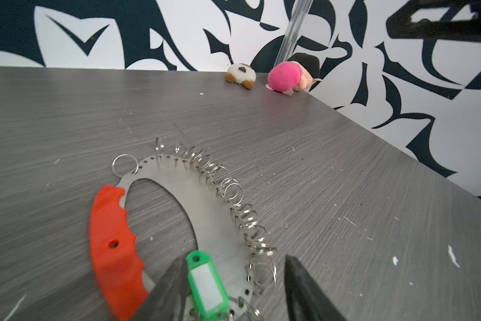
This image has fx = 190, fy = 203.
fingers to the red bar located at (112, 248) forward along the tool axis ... 41 mm
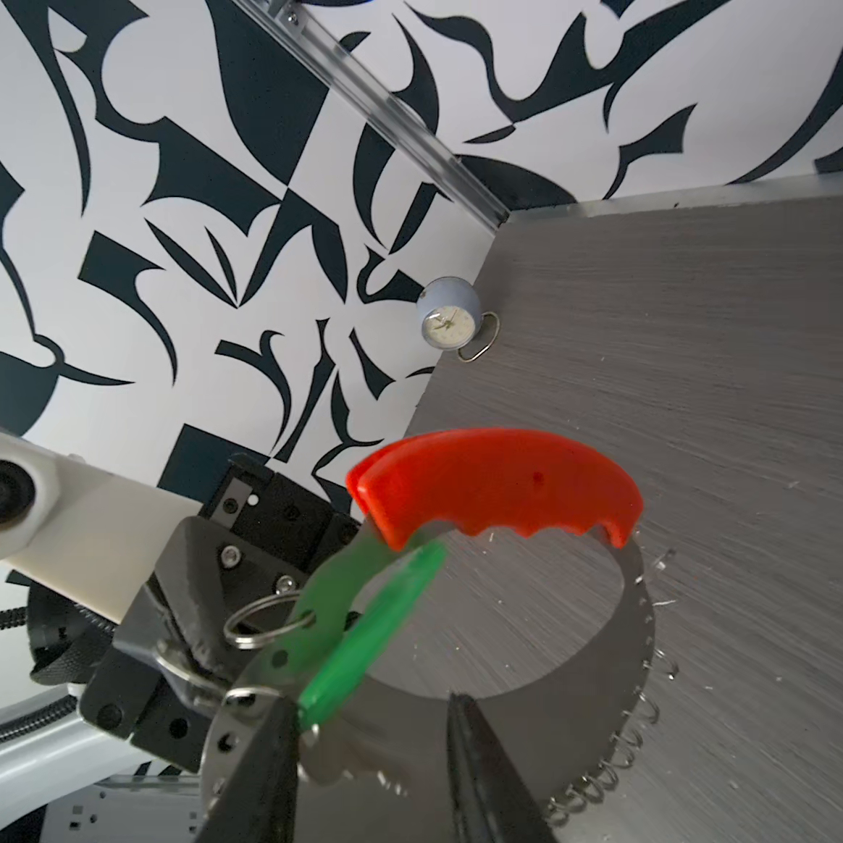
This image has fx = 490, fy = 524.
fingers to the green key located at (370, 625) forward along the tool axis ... 19 mm
